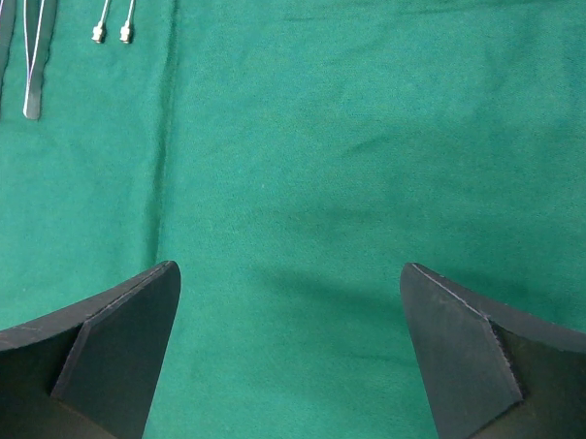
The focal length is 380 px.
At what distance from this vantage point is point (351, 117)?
0.205 metres

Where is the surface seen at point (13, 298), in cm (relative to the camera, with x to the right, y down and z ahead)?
(-20.8, 5.9, 27.9)

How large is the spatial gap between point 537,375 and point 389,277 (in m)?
0.138

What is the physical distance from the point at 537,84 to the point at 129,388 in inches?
8.23

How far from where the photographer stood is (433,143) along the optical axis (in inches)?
7.62

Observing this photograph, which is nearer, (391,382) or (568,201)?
(568,201)

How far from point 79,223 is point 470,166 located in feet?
0.809

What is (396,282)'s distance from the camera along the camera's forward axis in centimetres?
20.1

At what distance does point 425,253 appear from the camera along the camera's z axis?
0.644 feet

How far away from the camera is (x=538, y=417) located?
0.213 ft

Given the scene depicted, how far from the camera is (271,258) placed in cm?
22.1

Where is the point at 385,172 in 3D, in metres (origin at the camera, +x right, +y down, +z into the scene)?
(0.049, -0.025, 0.201)

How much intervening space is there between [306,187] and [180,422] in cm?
17.0

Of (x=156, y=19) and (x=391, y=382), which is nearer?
(x=391, y=382)

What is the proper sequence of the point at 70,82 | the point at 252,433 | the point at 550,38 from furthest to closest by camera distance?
the point at 70,82 > the point at 252,433 > the point at 550,38

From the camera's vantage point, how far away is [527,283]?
18.3cm

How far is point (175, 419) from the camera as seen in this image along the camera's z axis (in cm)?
24.3

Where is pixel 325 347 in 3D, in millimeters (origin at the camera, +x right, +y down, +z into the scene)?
(18, 71, 213)

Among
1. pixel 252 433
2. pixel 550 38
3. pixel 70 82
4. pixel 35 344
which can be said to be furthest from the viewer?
pixel 70 82

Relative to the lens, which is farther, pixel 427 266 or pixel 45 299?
pixel 45 299

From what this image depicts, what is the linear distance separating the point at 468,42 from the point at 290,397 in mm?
213

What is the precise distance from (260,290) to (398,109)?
0.125 metres

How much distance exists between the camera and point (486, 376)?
3.22 inches
